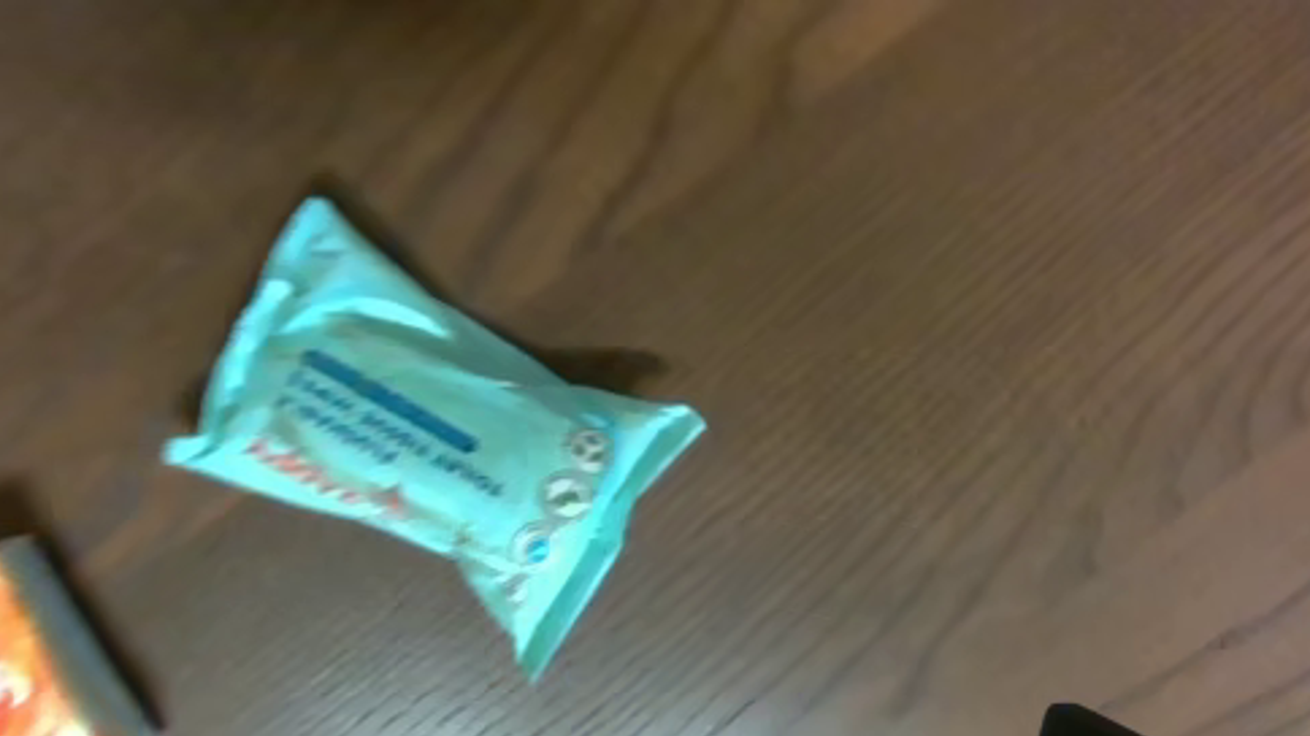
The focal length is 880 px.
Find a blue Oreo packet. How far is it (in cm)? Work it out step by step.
Pixel: (388, 420)
Edge pixels: (238, 322), (618, 547)
Span in pixels = √((618 − 238)² + (547 − 322)²) = 442 px
Real span ≈ 11.7 cm
Depth = focal length × real span / span in pixels = 880 × 11.7 / 442 = 23.3 cm
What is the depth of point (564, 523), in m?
0.233
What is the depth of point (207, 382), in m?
0.251
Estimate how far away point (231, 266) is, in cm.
24.8
